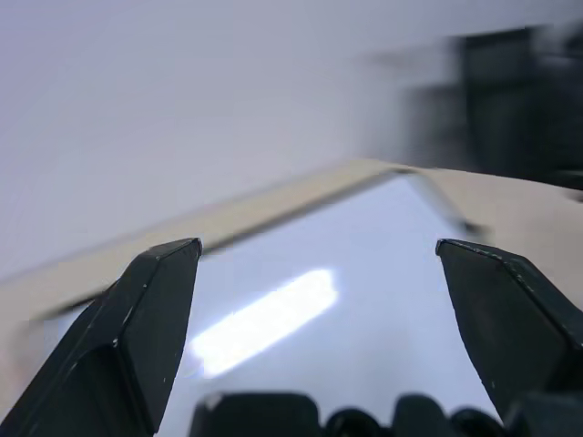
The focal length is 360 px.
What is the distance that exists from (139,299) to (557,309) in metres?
0.08

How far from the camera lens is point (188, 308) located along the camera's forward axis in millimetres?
94

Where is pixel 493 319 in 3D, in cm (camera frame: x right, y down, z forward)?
(4.4, 2.2, 7.7)

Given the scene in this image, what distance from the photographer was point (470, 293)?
0.09 meters

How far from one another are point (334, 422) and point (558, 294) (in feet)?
0.16

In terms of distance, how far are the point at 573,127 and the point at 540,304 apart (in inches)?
41.36

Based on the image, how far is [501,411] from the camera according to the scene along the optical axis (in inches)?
2.85

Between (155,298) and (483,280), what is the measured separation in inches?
2.80

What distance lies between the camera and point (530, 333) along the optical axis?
6.7 cm

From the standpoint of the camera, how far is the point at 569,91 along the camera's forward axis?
2.835ft

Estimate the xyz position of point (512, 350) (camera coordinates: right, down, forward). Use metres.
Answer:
(0.045, 0.026, 0.071)

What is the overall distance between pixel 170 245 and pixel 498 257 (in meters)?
0.08

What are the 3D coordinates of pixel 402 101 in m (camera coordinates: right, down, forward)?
(0.264, -0.282, 0.839)

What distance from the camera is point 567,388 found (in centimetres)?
6.1

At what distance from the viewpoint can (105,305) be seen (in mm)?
64

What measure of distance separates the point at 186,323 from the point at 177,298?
1.3 centimetres

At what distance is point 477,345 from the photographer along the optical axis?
0.08m

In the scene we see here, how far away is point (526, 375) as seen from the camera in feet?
0.22
